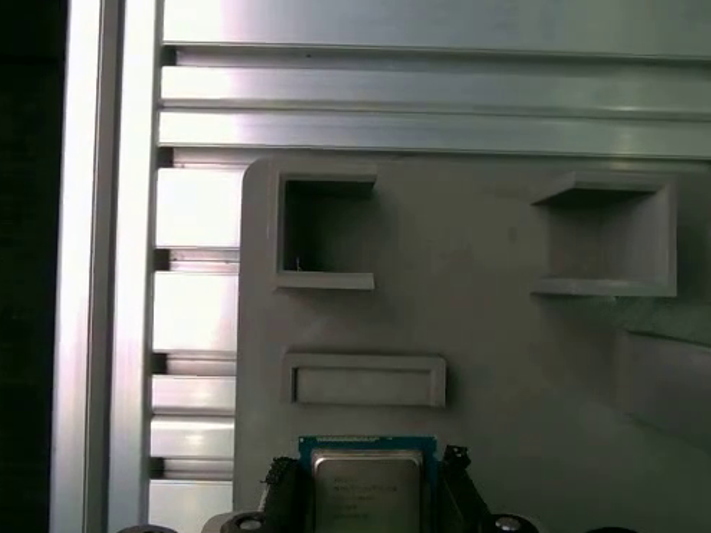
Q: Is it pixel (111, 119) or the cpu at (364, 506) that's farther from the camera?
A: pixel (111, 119)
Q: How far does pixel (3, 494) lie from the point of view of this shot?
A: 1.044 m
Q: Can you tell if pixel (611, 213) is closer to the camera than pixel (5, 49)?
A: yes
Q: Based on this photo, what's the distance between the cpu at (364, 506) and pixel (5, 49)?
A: 1.232 m
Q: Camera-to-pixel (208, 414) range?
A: 0.219 m
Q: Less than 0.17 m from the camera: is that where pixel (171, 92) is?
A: no
